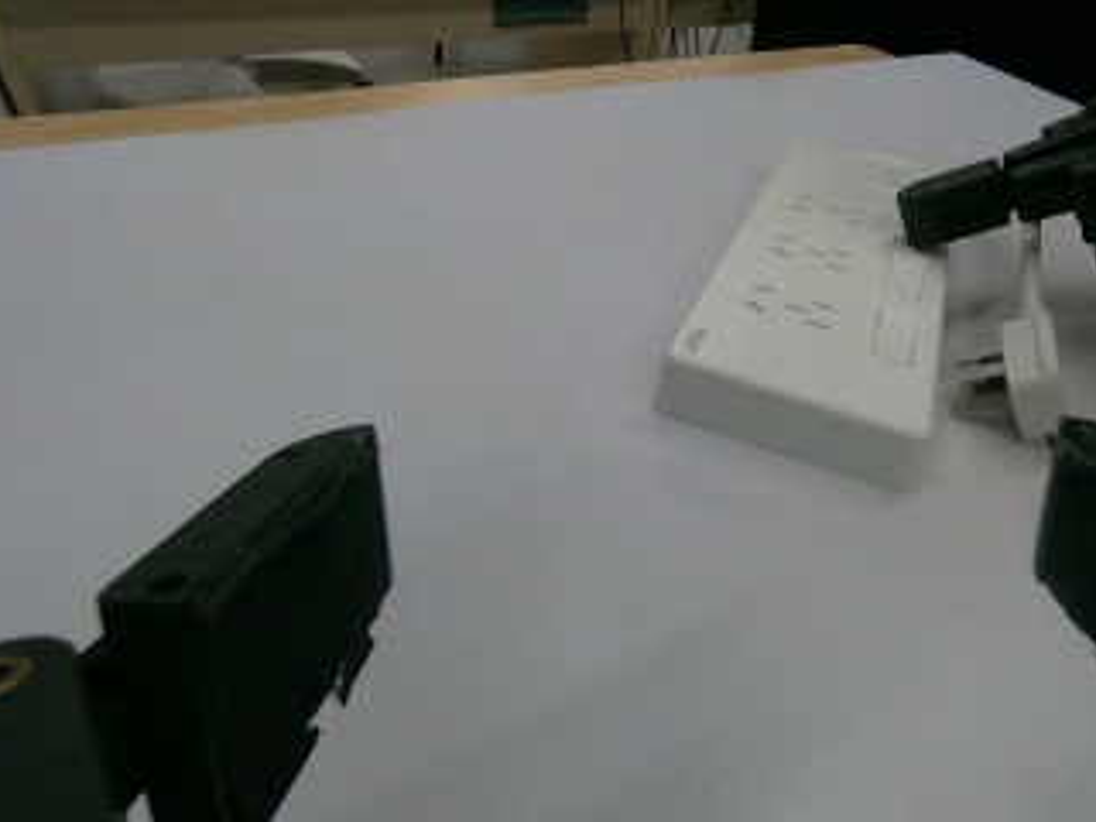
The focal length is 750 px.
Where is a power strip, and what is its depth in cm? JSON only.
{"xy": [803, 354], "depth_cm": 24.6}
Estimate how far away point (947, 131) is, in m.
0.49
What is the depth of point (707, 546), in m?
0.21
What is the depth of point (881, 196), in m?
0.35
